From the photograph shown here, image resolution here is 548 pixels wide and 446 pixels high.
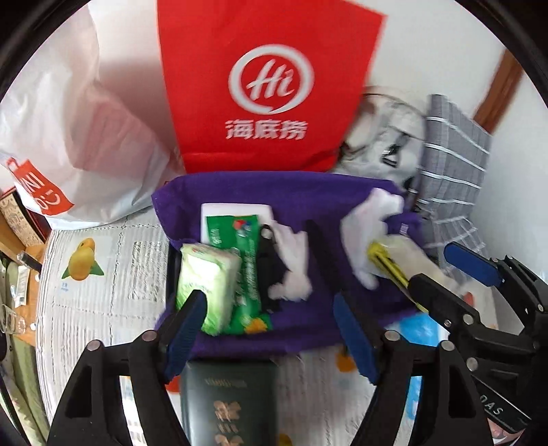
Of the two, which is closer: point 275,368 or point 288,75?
point 275,368

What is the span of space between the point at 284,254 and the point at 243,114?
6.59 inches

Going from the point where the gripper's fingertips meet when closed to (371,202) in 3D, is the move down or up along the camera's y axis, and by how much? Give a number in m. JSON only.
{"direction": "up", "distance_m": 0.077}

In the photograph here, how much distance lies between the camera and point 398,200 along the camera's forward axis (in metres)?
0.207

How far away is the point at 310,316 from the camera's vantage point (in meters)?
0.221

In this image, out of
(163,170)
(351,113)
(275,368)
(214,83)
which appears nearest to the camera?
(275,368)

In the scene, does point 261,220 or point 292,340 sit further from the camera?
point 261,220

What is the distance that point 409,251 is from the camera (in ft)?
0.672

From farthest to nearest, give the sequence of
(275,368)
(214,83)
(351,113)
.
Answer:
(351,113) → (214,83) → (275,368)

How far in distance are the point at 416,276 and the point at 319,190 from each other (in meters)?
0.210

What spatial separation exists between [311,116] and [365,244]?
165 mm

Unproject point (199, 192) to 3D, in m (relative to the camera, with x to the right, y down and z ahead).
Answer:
(-0.091, -0.058, 0.254)

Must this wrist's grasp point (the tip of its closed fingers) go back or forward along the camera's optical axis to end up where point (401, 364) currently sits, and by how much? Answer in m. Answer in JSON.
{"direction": "back", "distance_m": 0.076}

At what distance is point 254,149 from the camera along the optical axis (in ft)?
0.845

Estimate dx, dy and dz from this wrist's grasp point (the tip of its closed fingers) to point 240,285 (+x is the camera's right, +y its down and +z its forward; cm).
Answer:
(-3.0, 1.2, 7.4)

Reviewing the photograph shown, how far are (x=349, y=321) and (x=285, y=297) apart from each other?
13.0 centimetres

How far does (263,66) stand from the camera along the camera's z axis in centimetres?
15.9

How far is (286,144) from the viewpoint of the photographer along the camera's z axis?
256 mm

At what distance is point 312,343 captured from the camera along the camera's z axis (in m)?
0.178

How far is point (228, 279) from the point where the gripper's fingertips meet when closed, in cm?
5.7

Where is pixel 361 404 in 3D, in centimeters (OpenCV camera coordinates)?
(10.8, 19.8, 17.5)

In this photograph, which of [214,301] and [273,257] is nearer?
[214,301]

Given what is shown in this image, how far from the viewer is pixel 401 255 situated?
0.205 meters

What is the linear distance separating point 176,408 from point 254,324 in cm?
13.6

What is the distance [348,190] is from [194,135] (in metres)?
0.231

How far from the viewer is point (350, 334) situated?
8.6 cm

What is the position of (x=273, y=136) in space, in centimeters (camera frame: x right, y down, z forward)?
(0.4, -12.8, 24.3)
